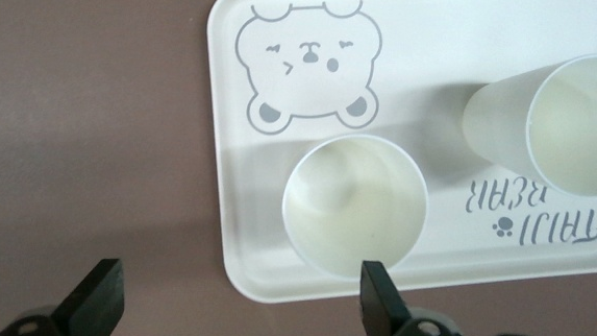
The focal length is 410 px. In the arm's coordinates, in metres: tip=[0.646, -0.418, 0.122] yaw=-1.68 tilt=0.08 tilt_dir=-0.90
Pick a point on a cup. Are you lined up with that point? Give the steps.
Cup: pixel (549, 104)
Where the gripper would land: (242, 213)
Offset right in the picture ≈ 0.219 m
Offset up in the picture ≈ 0.072 m
Picture right, in the arm's axes = (cos(yaw), sin(yaw)) = (cos(-1.68), sin(-1.68)) = (-0.109, -0.994)
Picture up, in the arm's axes = (-sin(yaw), cos(yaw)) = (0.994, -0.109)
Move = offset right · picture right + offset up · picture up = 0.219 · (-0.109, -0.994) + 0.072 · (0.994, -0.109) = (0.048, -0.226) m
New position = tip + move = (0.646, -0.418) + (0.048, -0.226) = (0.694, -0.644) m
Distance to move = √(0.048² + (-0.226)²) = 0.231 m
Lined up (within 0.02 m)? 0.231 ≥ 0.02, so no
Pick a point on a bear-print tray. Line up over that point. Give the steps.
Bear-print tray: pixel (318, 60)
Where the gripper would land: (242, 213)
Offset right in the picture ≈ 0.056 m
Offset up in the picture ≈ 0.107 m
Picture right, in the arm's axes = (cos(yaw), sin(yaw)) = (cos(-1.68), sin(-1.68)) = (-0.109, -0.994)
Picture up, in the arm's axes = (-sin(yaw), cos(yaw)) = (0.994, -0.109)
Move = offset right · picture right + offset up · picture up = 0.056 · (-0.109, -0.994) + 0.107 · (0.994, -0.109) = (0.100, -0.067) m
New position = tip + move = (0.646, -0.418) + (0.100, -0.067) = (0.746, -0.485) m
Distance to move = √(0.100² + (-0.067)²) = 0.120 m
Lined up before moving (within 0.02 m)? 0.120 ≥ 0.02, so no
